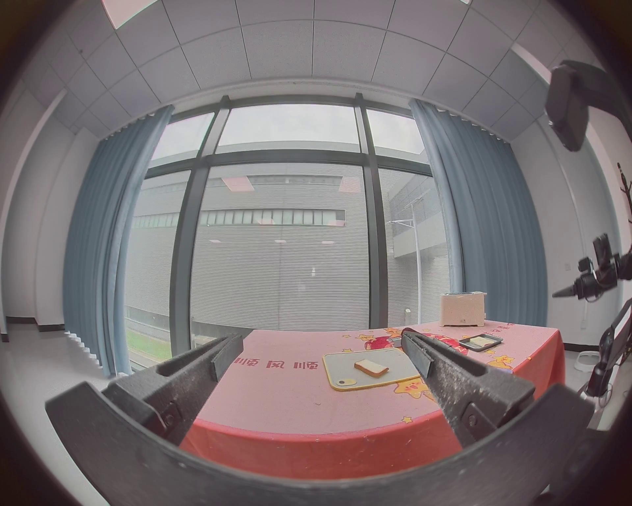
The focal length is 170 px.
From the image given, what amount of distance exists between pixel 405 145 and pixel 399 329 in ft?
5.23

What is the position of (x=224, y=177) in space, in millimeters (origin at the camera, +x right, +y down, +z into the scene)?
(-759, -617, 1267)

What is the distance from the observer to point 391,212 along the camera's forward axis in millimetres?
1255

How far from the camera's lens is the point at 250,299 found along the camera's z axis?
1.14 meters

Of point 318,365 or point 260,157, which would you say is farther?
point 260,157

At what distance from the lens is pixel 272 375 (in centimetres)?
36.2

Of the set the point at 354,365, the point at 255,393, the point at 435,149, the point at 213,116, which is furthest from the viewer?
the point at 213,116

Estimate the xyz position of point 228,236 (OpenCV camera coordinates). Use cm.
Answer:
(-64.9, -11.3, 119.9)

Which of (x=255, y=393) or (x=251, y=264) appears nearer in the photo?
(x=255, y=393)

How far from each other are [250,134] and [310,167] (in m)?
0.68

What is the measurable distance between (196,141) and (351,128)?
1.48 meters

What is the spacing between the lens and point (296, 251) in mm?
1204

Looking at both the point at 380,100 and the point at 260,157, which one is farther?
the point at 380,100

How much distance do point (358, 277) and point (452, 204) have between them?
90.3 cm

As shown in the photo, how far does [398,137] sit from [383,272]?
132.9 cm

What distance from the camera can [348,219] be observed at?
4.123 ft

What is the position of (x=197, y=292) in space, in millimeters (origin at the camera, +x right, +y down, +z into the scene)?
(-891, 307, 1129)

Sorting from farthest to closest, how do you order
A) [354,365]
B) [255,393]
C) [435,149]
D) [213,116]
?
[213,116] > [435,149] > [354,365] > [255,393]

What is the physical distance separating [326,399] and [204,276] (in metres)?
1.23

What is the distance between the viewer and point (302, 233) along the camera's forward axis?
4.018ft

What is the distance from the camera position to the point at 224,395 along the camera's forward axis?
0.26 m

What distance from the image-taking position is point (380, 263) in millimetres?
1084

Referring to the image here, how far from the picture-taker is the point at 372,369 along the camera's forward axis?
36.5 centimetres
